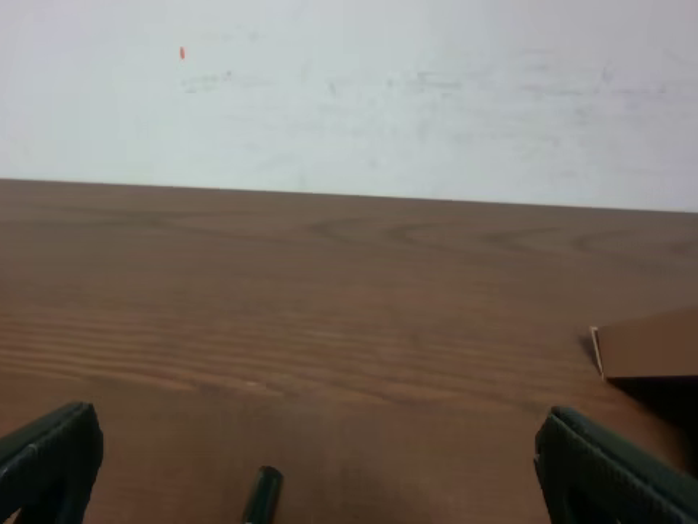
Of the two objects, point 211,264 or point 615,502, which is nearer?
point 615,502

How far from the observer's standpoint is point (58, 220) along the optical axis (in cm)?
51.5

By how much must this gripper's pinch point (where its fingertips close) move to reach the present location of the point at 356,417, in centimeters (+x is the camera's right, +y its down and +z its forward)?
(1.2, 6.8, 21.6)

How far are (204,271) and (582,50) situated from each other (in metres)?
0.451

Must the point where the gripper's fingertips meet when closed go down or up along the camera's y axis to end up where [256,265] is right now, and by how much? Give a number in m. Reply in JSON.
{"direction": "up", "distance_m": 0.030}

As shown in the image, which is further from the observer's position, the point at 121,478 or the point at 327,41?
the point at 327,41

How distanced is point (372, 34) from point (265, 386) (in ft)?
1.248

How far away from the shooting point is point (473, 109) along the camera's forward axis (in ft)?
1.778

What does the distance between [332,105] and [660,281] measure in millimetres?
386

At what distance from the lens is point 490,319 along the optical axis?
411mm

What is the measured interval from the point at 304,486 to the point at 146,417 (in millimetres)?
114

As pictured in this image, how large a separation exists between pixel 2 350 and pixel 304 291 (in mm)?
243

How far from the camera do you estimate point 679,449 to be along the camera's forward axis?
0.308 m

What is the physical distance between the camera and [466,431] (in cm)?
30.7

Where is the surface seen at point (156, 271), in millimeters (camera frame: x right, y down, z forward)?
(-185, 9, 441)

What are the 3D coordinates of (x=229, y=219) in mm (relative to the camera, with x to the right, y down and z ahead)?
(-141, -50, 543)

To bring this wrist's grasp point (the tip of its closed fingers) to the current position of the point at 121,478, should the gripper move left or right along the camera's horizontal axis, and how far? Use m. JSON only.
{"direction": "left", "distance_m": 0.122}

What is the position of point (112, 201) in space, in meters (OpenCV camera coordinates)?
(-0.292, -0.075, 0.563)

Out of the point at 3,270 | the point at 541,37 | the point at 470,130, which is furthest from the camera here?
the point at 470,130

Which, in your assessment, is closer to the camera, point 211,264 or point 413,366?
point 413,366

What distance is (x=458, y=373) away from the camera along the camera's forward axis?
0.353 meters

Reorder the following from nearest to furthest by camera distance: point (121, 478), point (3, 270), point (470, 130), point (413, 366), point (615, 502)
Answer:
point (615, 502) → point (121, 478) → point (413, 366) → point (3, 270) → point (470, 130)

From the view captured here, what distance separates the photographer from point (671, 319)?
0.299 meters

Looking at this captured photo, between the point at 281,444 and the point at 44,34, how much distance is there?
20.53 inches

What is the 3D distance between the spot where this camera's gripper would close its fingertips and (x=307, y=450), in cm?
20.8

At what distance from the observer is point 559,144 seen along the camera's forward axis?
0.562 metres

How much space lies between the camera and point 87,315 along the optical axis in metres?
0.379
